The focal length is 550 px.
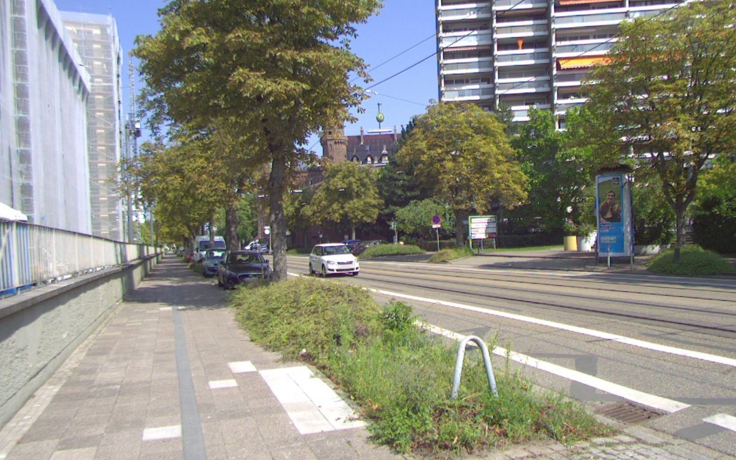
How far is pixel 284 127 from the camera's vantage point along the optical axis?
13054 mm

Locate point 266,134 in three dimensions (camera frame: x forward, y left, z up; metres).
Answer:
(13.16, 2.38, 2.18)

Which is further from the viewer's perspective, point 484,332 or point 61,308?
point 484,332

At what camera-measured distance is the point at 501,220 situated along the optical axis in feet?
173

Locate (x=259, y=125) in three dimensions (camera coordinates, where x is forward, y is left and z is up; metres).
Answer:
(14.66, 2.84, 2.63)

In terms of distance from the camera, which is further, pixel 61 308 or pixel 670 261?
pixel 670 261

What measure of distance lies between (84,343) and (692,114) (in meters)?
20.5

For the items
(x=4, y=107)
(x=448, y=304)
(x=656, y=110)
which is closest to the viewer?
(x=448, y=304)

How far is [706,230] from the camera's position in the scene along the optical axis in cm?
2520

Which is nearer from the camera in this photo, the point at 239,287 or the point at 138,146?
the point at 239,287

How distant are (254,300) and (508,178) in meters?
29.7

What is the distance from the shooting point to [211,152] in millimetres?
21717

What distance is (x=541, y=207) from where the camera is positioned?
166 ft

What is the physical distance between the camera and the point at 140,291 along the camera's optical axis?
59.6 ft

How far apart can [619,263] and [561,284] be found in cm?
855

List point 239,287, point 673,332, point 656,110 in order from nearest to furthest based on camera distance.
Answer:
1. point 673,332
2. point 239,287
3. point 656,110

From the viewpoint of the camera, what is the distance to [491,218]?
1915 inches

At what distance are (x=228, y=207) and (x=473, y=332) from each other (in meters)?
19.5

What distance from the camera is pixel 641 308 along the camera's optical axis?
9.90 metres

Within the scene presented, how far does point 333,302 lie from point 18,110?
3507cm

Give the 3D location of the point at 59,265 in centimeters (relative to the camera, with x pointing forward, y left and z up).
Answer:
(784, 432, -48)

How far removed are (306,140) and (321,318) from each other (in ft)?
22.8

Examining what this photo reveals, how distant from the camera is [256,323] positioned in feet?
30.7
